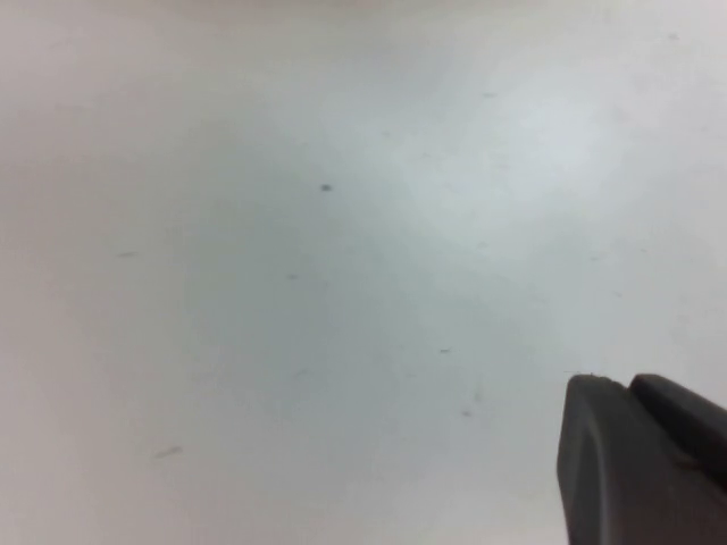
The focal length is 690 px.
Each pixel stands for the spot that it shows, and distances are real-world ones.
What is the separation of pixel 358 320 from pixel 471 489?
0.302 feet

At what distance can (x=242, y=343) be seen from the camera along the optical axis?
0.275m

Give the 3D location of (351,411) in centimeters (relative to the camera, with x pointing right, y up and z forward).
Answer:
(-0.3, -5.2, 29.1)

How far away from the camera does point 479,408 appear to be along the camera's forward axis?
0.322 m

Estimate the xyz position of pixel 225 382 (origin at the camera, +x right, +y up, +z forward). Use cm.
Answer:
(-5.2, -3.7, 26.8)

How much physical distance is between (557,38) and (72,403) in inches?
12.75

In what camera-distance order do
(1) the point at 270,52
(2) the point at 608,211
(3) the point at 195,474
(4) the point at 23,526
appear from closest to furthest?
(4) the point at 23,526, (3) the point at 195,474, (1) the point at 270,52, (2) the point at 608,211

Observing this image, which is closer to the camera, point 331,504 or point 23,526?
point 23,526

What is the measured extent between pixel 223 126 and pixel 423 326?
125 mm

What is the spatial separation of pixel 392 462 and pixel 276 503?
54 millimetres

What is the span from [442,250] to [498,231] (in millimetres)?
37

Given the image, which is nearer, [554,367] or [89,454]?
[89,454]

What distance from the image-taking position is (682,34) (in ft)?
1.502

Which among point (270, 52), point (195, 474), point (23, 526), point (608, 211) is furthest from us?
point (608, 211)

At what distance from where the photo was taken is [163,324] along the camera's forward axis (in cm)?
26.3

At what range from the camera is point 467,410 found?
0.319m

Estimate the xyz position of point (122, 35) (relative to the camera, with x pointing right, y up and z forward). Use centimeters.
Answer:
(-9.6, 10.2, 28.1)

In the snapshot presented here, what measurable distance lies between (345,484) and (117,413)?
9.5 centimetres

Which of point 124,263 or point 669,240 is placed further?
point 669,240

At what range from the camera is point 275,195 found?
0.973 feet

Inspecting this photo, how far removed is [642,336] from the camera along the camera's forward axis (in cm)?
38.1

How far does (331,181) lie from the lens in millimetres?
311

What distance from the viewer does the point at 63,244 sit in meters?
0.252
